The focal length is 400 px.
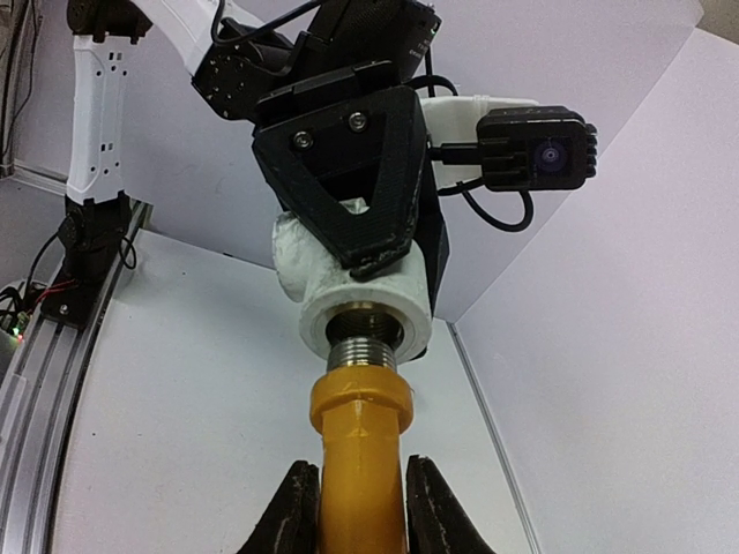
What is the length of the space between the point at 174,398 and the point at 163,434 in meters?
0.055

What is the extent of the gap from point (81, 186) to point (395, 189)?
42.5cm

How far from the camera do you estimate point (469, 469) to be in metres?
0.624

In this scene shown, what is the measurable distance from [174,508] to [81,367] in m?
0.206

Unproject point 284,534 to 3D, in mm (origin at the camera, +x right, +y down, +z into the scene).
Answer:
(-14, 47, 61)

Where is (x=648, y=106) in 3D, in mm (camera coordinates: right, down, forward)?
(589, -350, 617)

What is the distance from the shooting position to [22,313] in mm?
382

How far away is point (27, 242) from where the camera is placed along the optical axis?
0.451 meters

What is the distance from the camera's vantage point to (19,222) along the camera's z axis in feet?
1.520

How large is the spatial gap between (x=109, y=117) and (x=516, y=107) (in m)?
0.408

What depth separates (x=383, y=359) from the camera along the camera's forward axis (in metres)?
0.098

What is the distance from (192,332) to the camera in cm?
54.3

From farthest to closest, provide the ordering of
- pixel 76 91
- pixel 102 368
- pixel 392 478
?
pixel 102 368, pixel 76 91, pixel 392 478

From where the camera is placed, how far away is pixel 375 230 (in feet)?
0.333

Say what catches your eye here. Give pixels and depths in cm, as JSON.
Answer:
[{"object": "silver threaded stub", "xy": [360, 350], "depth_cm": 9.8}]

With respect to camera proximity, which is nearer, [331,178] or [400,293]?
[400,293]

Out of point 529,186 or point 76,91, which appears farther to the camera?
point 76,91

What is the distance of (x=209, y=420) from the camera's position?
45.9cm
